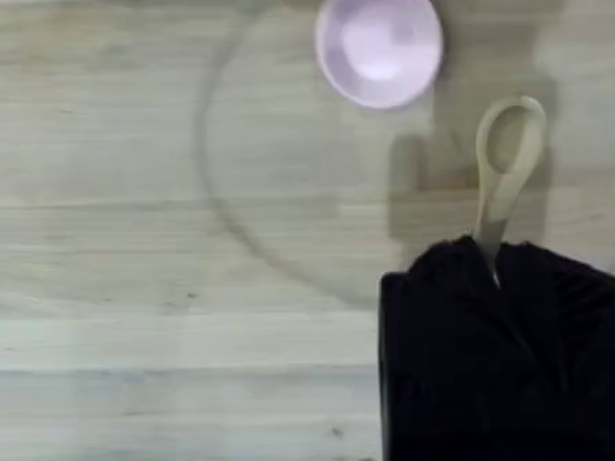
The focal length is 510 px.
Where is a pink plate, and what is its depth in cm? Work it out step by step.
Location: (378, 32)
Edge pixels: (315, 40), (442, 40)
Span in pixels = 442 - 315 = 127 px
True span ≈ 8.0 cm
Distance from the camera = focal length × true span / span in pixels = 510 × 8.0 / 127 = 32.1 cm
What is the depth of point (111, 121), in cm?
35.3
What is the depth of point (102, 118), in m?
0.353
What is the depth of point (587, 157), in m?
0.345
